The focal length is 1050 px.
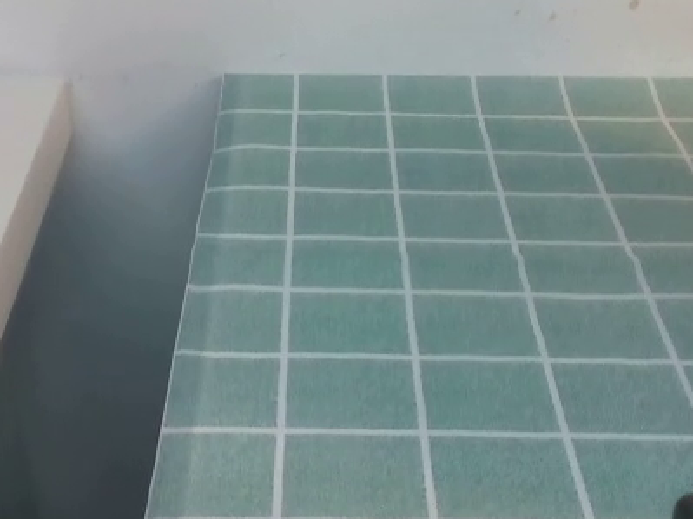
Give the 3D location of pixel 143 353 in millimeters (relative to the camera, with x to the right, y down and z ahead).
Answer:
(-144, 67, 739)

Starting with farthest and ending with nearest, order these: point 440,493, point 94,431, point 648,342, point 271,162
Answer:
point 94,431
point 271,162
point 648,342
point 440,493

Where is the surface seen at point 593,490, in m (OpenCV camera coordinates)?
(0.082, 0.077, 0.348)

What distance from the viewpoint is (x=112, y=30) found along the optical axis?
60.5 centimetres

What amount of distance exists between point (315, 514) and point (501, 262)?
0.167 metres

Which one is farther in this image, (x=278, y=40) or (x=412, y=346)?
(x=278, y=40)

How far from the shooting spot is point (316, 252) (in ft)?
1.534

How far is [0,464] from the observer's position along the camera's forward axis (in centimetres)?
79.6

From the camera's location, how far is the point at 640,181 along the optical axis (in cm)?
52.2

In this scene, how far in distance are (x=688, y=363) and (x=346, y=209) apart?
0.174 meters

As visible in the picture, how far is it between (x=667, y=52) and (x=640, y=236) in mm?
170

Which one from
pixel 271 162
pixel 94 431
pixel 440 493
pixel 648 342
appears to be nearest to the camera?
pixel 440 493

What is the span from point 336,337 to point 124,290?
33.1 centimetres

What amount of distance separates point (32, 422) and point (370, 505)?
0.498m

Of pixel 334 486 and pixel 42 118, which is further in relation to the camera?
pixel 42 118

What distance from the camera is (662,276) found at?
0.453m

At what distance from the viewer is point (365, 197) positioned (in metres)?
0.508

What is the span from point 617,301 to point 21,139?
326 mm

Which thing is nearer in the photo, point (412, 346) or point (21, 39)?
point (412, 346)

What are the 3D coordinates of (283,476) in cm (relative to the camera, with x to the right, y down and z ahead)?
(-2.1, 7.4, 35.3)

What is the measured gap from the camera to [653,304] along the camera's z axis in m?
0.436

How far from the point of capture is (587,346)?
0.412 m

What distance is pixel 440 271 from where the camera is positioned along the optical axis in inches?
17.94
